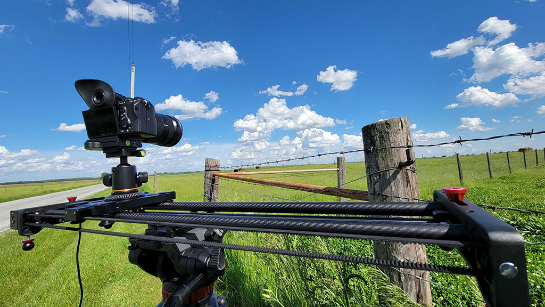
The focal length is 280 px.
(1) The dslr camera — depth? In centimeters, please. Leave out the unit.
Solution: 48.3
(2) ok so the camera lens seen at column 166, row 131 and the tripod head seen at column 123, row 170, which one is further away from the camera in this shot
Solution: camera lens
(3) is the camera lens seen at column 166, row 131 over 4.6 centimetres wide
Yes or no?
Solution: Yes.
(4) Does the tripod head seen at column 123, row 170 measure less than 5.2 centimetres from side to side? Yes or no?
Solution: No.
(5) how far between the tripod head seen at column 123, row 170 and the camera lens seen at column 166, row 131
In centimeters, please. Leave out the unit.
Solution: 12.2
